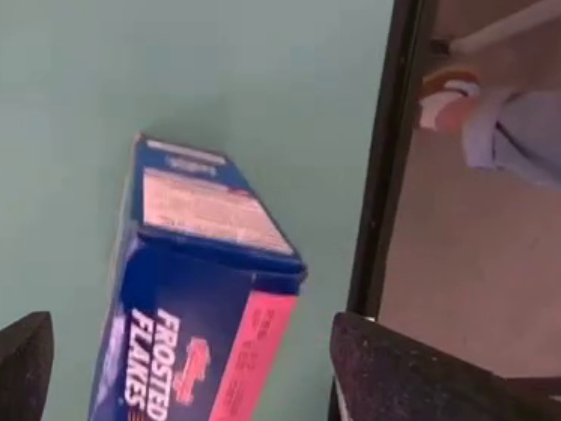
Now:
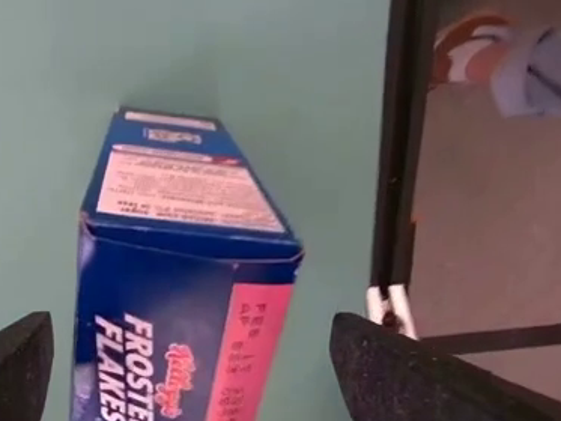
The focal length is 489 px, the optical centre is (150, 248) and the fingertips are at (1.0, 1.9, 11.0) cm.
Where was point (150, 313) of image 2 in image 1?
[178, 311]
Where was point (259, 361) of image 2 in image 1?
[262, 361]
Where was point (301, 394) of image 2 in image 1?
[288, 405]
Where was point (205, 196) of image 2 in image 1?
[226, 218]
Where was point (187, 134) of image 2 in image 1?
[203, 165]
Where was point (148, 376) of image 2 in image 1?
[169, 365]
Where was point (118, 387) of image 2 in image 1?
[142, 372]
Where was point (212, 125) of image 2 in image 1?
[222, 160]
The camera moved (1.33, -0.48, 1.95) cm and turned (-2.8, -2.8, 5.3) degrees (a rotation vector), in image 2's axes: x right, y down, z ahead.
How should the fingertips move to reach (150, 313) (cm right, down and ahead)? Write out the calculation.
In image 1: (178, 311)
Lens distortion: small
Corrected for the turn = (178, 311) rotated by (2.8, 2.8, -5.3) degrees = (206, 283)
Parallax in x = 206 - 150 = 56 px
Pixels from centre = 206 - 150 = 56 px
Depth = (focal length × move right - pixels from centre × move ahead) / parallax = (489 × 1.33 - 56 × 1.95) / 56 = (650.37 - 109.2) / 56 = 541.17 / 56 = 9.7 cm
Right of the camera = (x - centre x) × depth / focal length = (150 - 150) × 9.7 / 489 = 0.0 cm
Down from the camera = (y - centre y) × depth / focal length = (313 - 248) × 9.7 / 489 = 1.3 cm
Offset = (right, down, depth) - fingertips = (0.0, 1.3, 9.7) - (1.0, 1.9, 11.0) = (-1.0, -0.6, -1.3) cm
Between the fingers? maybe
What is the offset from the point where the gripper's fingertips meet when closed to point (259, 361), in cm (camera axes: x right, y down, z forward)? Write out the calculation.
In image 1: (262, 361)
Lens distortion: small
Corrected for the turn = (262, 361) rotated by (2.8, 2.8, -5.3) degrees = (295, 325)
Parallax in x = 295 - 259 = 36 px
Pixels from centre = 295 - 150 = 145 px
Depth = (focal length × move right - pixels from centre × move ahead) / parallax = (489 × 1.33 - 145 × 1.95) / 36 = (650.37 - 282.75) / 36 = 367.62 / 36 = 10.2 cm
Right of the camera = (x - centre x) × depth / focal length = (259 - 150) × 10.2 / 489 = 2.3 cm
Down from the camera = (y - centre y) × depth / focal length = (361 - 248) × 10.2 / 489 = 2.4 cm
Offset = (right, down, depth) - fingertips = (2.3, 2.4, 10.2) - (1.0, 1.9, 11.0) = (1.3, 0.5, -0.8) cm
Between the fingers? yes
